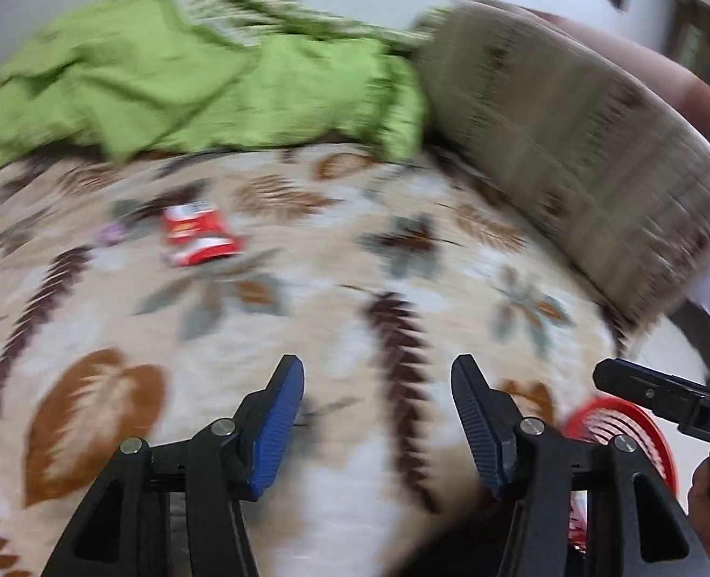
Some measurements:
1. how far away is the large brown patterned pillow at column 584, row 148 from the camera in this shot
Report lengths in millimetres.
426 mm
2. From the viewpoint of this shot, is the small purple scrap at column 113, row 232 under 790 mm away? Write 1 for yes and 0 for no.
1
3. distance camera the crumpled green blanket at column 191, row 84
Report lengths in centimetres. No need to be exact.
46 cm
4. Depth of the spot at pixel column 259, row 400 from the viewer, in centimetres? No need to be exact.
10 cm
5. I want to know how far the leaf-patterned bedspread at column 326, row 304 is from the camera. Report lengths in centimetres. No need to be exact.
34 cm
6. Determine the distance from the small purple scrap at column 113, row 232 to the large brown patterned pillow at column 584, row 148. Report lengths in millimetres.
720 mm
